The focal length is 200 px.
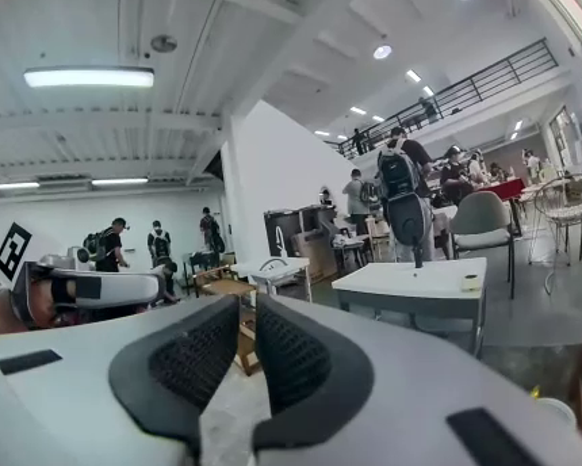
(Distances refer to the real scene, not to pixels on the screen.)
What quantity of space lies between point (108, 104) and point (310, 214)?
3280 mm

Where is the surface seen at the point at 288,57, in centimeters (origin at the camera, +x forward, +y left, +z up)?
(152.8, -5.7, 164.4)

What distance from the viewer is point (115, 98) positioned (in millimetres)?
1497

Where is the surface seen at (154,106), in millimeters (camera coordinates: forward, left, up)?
(1871, 1673, 1560)

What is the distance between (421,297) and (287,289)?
6.965 ft

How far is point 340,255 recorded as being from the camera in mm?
2954

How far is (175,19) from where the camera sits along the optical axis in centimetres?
91.9

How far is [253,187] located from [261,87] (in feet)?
4.28

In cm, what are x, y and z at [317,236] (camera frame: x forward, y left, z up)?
(300.0, -37.7, -5.2)

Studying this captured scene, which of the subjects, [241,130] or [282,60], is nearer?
[282,60]

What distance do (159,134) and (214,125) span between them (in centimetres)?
99.1

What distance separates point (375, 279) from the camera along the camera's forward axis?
114.2 centimetres

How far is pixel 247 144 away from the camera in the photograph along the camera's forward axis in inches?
104.37

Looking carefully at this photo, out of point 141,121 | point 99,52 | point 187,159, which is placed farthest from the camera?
point 187,159

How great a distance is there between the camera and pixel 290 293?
2.74 meters

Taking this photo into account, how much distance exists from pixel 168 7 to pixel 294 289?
3195 mm

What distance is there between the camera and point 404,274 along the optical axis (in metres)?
1.11

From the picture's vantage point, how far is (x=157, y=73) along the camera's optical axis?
56.14 inches

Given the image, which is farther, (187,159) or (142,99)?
(187,159)

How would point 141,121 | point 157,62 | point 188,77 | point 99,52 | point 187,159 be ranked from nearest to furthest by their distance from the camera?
point 99,52 < point 157,62 < point 188,77 < point 141,121 < point 187,159

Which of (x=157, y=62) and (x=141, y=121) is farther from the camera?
(x=141, y=121)

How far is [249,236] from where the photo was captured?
8.589 ft

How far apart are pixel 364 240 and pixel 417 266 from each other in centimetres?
204.7
